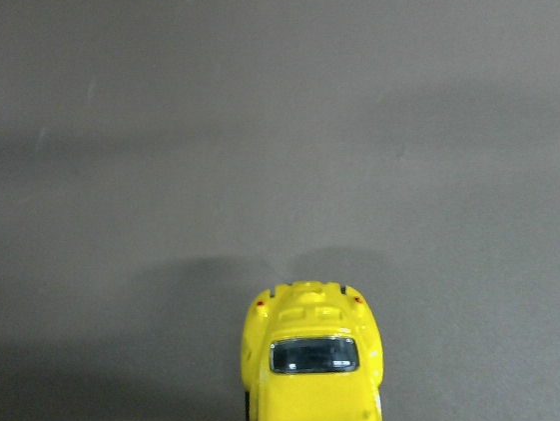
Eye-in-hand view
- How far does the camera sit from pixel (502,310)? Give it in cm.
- About 21.0 centimetres.
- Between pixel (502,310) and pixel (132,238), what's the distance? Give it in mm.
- ~172 millimetres
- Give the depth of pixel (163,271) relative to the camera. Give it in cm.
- 20.7 centimetres, roughly.
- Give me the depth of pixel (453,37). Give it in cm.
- Estimated at 23.3 centimetres.
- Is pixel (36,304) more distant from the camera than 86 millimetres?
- yep
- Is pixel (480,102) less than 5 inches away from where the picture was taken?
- nope
